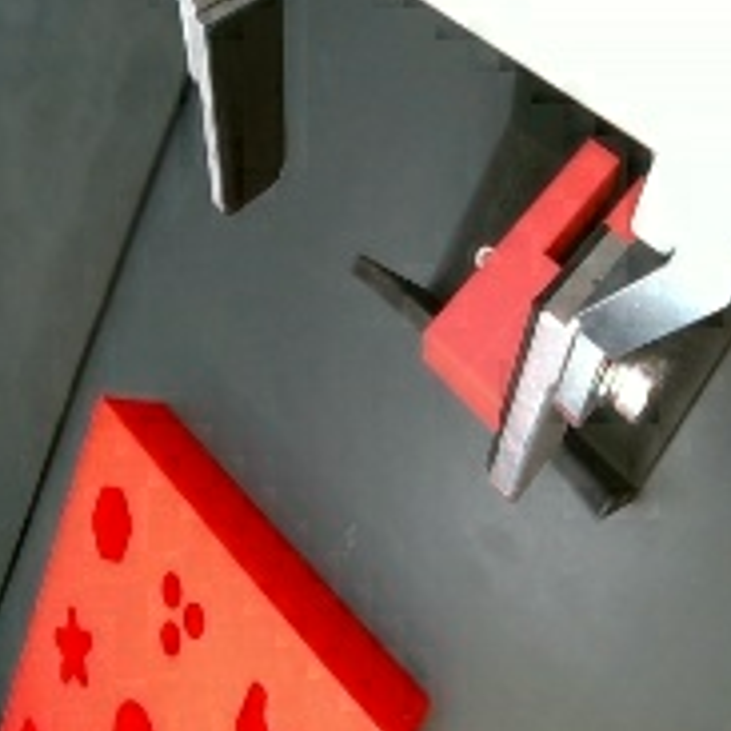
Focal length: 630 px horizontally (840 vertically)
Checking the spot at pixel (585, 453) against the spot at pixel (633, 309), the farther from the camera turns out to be the spot at pixel (585, 453).
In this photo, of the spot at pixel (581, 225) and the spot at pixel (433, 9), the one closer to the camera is the spot at pixel (581, 225).
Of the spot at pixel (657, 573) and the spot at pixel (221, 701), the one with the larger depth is the spot at pixel (221, 701).
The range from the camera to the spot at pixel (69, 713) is 0.369 meters.
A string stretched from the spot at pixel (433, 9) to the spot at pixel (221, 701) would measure 0.290 meters.
